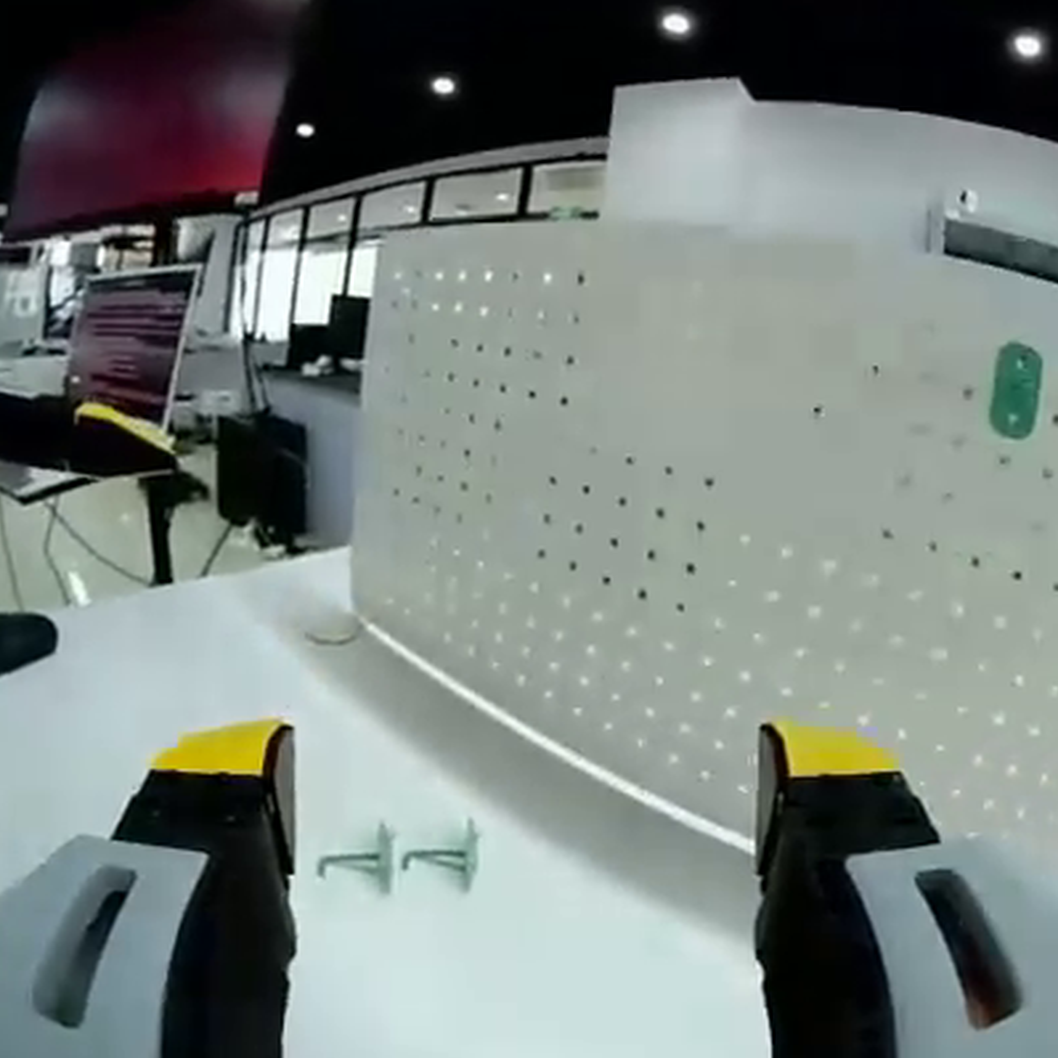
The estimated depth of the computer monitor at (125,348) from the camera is 66.4 cm.
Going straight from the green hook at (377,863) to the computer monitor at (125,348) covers 76.9 cm.
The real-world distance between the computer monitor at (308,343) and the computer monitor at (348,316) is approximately 25.3 cm.
